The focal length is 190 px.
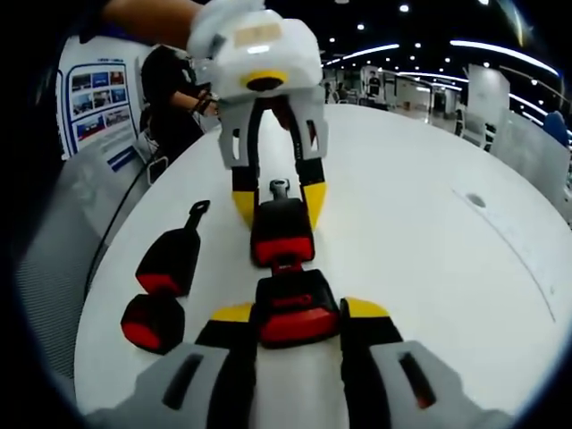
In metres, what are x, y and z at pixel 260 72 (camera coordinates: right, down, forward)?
(-0.018, -0.083, 0.082)

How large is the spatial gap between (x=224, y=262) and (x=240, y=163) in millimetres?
90

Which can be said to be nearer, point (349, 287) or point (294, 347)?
point (294, 347)

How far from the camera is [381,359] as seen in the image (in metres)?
0.046

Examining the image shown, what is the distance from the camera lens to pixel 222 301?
5.12 inches

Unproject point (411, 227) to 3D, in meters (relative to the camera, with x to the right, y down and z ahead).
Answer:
(0.125, 0.009, 0.171)

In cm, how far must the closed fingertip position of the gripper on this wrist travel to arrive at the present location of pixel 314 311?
3.4

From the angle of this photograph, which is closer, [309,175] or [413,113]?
[309,175]

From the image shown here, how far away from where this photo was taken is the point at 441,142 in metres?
0.447

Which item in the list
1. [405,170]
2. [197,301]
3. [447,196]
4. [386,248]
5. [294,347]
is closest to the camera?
[294,347]

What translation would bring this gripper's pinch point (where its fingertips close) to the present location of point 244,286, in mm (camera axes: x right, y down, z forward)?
(-43, -8, 15)

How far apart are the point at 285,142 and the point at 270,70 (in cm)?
38.8

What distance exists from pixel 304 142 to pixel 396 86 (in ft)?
20.662

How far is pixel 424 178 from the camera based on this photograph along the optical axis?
0.253 metres

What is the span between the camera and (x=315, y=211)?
0.558ft

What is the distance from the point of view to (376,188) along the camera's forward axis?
9.36 inches

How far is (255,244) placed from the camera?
142 millimetres

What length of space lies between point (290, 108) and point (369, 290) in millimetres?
156

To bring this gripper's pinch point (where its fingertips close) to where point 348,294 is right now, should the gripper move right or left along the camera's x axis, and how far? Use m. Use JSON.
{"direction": "right", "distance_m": 0.036}

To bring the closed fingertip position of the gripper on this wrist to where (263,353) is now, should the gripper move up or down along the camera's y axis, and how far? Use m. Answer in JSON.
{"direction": "down", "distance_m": 0.024}

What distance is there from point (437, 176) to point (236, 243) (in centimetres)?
33.8

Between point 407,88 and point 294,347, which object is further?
point 407,88

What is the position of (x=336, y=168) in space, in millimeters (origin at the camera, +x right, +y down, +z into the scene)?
(71, -83, 296)

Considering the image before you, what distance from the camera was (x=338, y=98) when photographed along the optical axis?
16.046 feet

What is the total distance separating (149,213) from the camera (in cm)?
25.6

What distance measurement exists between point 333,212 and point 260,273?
4.12 inches

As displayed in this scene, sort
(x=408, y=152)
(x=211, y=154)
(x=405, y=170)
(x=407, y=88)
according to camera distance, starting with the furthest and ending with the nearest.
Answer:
(x=407, y=88), (x=211, y=154), (x=408, y=152), (x=405, y=170)
